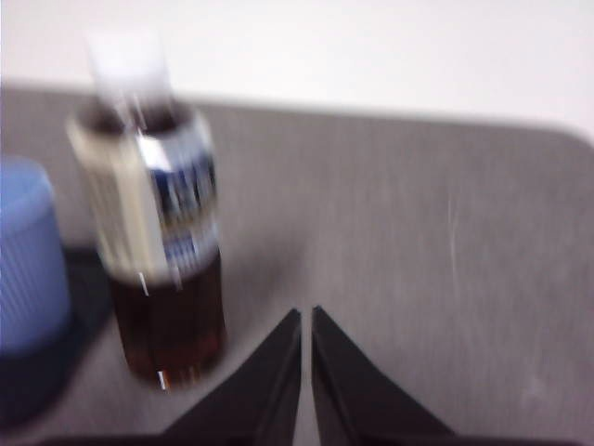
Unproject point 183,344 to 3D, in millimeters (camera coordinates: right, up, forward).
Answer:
(-70, -71, 244)

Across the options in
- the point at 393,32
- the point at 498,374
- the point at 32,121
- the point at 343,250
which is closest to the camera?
the point at 498,374

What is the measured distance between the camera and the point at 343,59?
654 mm

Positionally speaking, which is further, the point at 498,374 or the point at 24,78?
the point at 24,78

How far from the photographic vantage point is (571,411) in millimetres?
277

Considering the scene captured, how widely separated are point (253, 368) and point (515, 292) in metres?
0.34

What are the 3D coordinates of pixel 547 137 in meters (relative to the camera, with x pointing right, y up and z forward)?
(0.386, 0.135, 0.670)

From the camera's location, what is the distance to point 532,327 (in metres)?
0.34

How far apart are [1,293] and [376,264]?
0.915ft

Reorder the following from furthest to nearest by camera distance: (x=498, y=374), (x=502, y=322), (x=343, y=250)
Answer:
1. (x=343, y=250)
2. (x=502, y=322)
3. (x=498, y=374)

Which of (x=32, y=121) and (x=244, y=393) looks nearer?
(x=244, y=393)

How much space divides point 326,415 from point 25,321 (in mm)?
242

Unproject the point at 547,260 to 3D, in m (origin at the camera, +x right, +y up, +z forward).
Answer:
(0.235, -0.038, 0.407)

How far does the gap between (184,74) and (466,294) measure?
0.55m

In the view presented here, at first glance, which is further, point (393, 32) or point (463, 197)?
point (393, 32)

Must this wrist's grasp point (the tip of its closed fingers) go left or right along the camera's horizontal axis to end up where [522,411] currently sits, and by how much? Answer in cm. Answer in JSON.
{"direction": "right", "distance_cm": 14.2}

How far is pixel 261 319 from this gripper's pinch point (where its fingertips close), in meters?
0.20

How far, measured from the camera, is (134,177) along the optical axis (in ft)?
0.57

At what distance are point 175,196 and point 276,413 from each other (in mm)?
127

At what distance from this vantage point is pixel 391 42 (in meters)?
0.63

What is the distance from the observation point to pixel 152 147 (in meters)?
0.17

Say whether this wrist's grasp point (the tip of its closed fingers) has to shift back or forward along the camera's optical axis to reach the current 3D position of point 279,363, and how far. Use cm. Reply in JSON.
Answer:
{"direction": "back", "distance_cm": 3.5}

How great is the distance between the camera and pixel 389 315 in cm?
33.4

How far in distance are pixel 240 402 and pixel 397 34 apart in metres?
0.65

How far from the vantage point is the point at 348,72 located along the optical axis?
66.6cm

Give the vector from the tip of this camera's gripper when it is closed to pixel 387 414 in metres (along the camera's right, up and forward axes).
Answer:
(0.013, -0.003, -0.052)

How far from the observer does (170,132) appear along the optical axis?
0.18 metres
